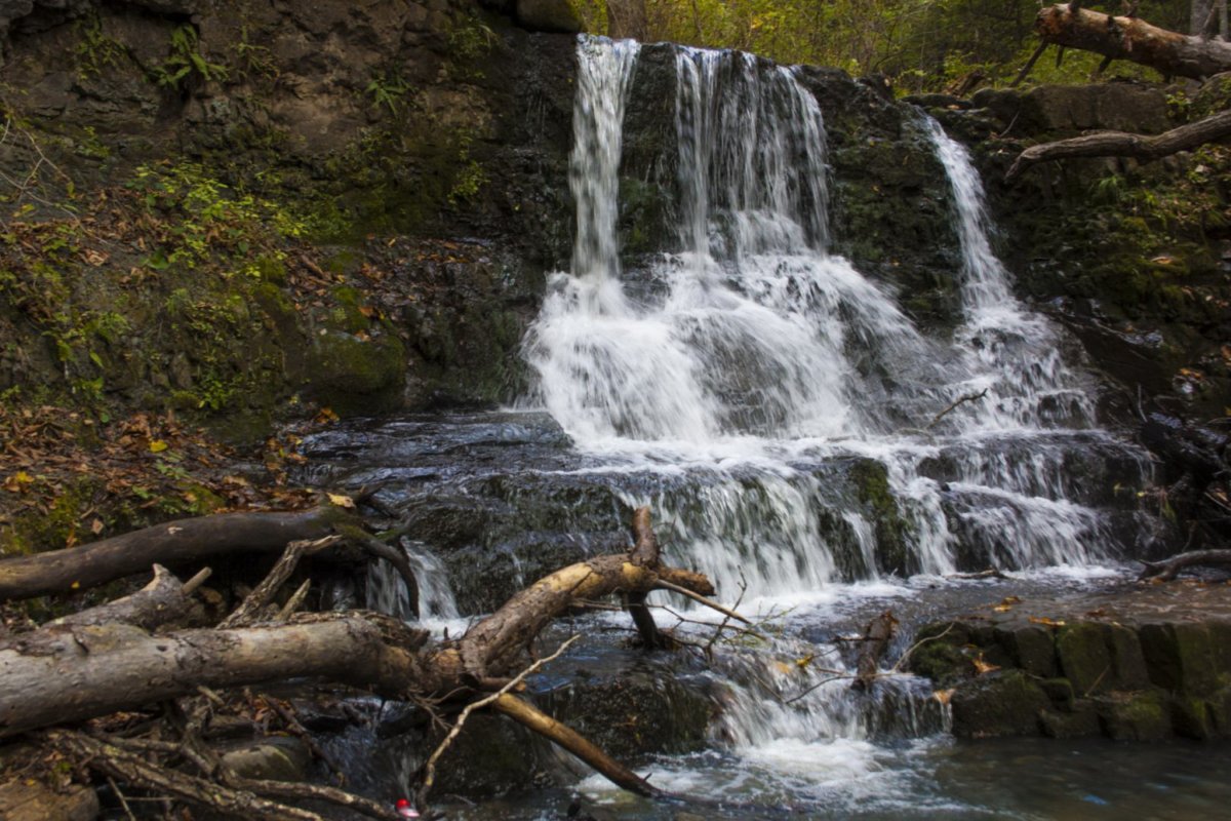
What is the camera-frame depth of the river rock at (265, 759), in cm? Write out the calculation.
Edge pixels: (220, 756), (311, 761)
Actual size across the view ≈ 38.1 cm
Size in the image = √((311 - 220)² + (761 - 756)²) = 91 px
Focal length ≈ 900 px
Depth = focal length × actual size / size in the image = 900 × 38.1 / 91 = 376.8 cm
